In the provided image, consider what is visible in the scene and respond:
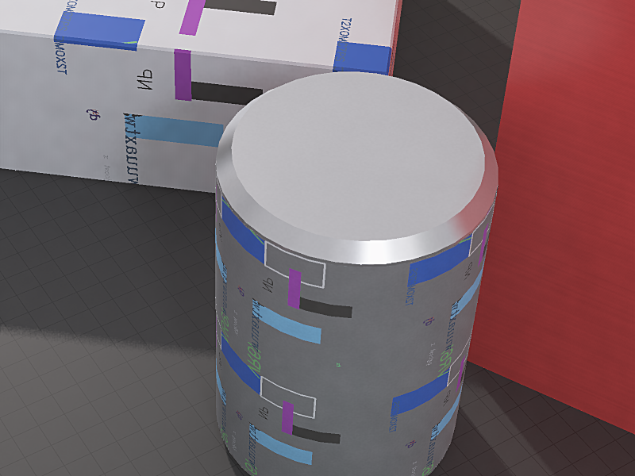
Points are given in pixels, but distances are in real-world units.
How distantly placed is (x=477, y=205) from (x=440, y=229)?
14 mm

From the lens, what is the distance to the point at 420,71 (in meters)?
0.595

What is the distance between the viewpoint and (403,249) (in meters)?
0.373

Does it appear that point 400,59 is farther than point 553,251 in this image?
Yes

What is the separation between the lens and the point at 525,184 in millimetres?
431

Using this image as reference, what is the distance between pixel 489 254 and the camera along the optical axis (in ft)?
1.495

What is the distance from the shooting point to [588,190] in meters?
0.420

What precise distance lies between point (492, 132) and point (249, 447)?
0.609ft

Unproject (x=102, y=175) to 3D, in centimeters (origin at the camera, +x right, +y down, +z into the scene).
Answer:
(-7.6, -2.2, 54.0)

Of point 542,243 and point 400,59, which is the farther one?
point 400,59

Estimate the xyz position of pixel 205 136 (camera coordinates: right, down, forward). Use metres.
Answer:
(-0.039, -0.035, 0.522)

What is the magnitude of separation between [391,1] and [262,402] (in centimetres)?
16.6

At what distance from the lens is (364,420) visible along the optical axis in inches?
16.36

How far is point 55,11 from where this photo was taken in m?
0.508

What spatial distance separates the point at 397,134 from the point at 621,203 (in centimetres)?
6.7

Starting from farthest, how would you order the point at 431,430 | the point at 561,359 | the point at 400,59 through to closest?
the point at 400,59 > the point at 561,359 > the point at 431,430

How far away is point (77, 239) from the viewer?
522 mm

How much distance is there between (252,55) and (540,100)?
121mm

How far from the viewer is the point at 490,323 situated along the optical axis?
0.474m

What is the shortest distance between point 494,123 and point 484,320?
0.403 feet

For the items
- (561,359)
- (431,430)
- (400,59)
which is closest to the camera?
(431,430)

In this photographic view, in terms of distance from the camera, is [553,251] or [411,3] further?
[411,3]

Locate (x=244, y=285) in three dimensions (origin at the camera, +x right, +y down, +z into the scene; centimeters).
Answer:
(-1.9, 1.2, 39.6)
